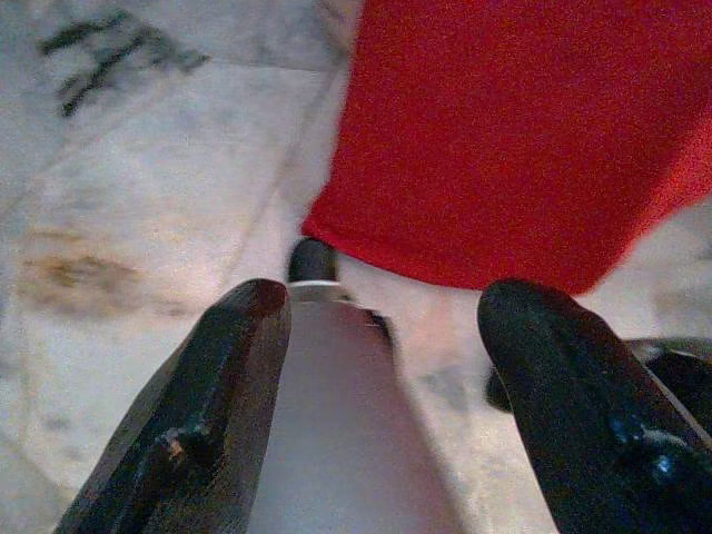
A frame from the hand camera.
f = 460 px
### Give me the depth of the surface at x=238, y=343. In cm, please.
It's 7.0 centimeters away.

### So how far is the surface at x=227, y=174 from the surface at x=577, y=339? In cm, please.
Straight line: 58.6 centimeters.

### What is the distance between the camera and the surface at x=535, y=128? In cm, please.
Roughly 35.4 centimeters.

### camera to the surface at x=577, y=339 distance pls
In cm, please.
Depth: 7.1 centimeters.

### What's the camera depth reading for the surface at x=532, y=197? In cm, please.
Around 41.5 centimeters.

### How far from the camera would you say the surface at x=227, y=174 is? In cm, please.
Looks like 60.0 centimeters.

